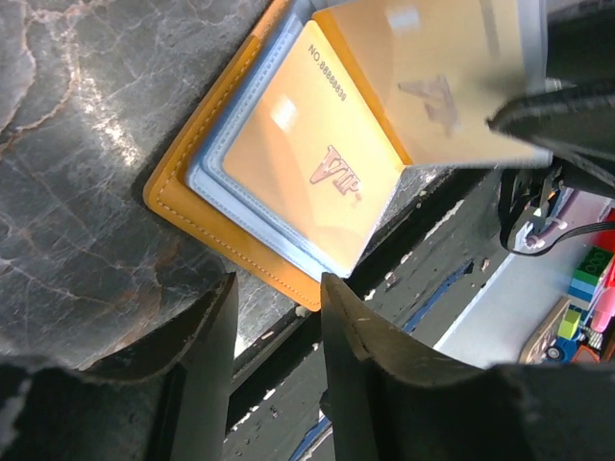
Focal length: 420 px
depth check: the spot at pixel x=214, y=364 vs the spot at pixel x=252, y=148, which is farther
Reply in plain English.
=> Given the spot at pixel x=214, y=364 and the spot at pixel x=252, y=148, the farther one from the lens is the spot at pixel x=252, y=148.
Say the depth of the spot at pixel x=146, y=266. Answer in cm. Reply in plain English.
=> From where the picture was taken, the spot at pixel x=146, y=266 is about 12.4 centimetres away.
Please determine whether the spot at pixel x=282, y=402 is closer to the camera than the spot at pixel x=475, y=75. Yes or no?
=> no
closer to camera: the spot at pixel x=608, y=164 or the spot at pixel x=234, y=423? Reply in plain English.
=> The nearer to the camera, of the spot at pixel x=608, y=164 and the spot at pixel x=234, y=423, is the spot at pixel x=608, y=164.
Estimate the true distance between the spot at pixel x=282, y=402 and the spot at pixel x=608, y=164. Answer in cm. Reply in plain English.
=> The estimated distance from the spot at pixel x=608, y=164 to the spot at pixel x=282, y=402 is 16.6 centimetres.
